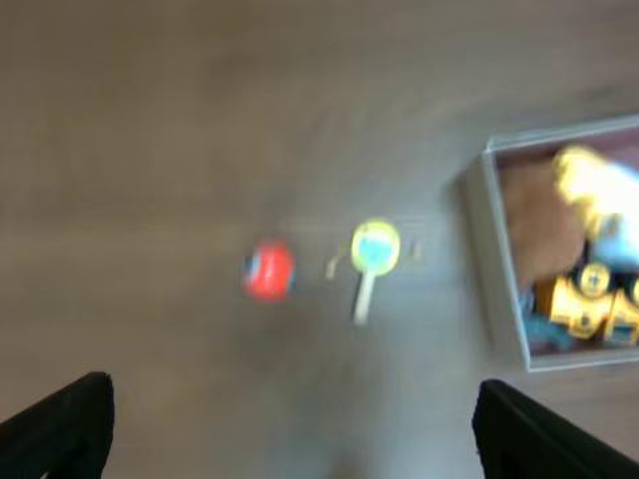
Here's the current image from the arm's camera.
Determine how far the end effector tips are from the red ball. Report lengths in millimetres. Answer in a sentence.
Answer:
The red ball is located 354 mm from the end effector's fingertips.
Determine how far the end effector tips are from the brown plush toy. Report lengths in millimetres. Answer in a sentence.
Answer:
The brown plush toy is located 347 mm from the end effector's fingertips.
